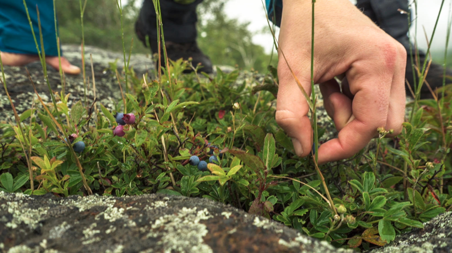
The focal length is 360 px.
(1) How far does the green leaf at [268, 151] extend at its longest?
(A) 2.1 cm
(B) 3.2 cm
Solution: B
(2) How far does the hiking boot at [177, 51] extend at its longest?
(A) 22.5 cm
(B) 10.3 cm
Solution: A
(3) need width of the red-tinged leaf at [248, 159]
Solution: 1.0 cm
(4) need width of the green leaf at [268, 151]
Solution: 1.1 cm
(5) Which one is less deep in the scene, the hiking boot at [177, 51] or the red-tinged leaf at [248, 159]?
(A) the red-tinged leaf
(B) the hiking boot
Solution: A
